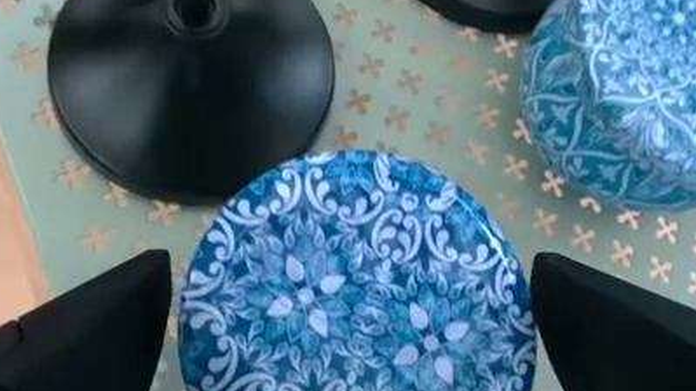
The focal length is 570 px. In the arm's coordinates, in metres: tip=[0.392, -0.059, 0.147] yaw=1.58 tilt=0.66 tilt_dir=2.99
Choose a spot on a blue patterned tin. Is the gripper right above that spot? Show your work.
Blue patterned tin: pixel (353, 304)
Going straight down, the gripper lands at: (359, 275)
Offset right in the picture ≈ -0.005 m
Offset up in the picture ≈ -0.007 m
Picture right, in the arm's axes = (cos(yaw), sin(yaw)) = (cos(1.58), sin(1.58)) = (-0.009, 1.000)
Picture up, in the arm's axes = (-sin(yaw), cos(yaw)) = (-1.000, -0.009)
Move = offset right × picture right + offset up × picture up = -0.005 × (-0.009, 1.000) + (-0.007) × (-1.000, -0.009) = (0.007, -0.005) m
Target = tip + move = (0.392, -0.059) + (0.007, -0.005) = (0.399, -0.064) m
Distance to move = √(0.007² + (-0.005)²) = 0.009 m
Lined up (within 0.02 m)? 0.009 < 0.02, so yes
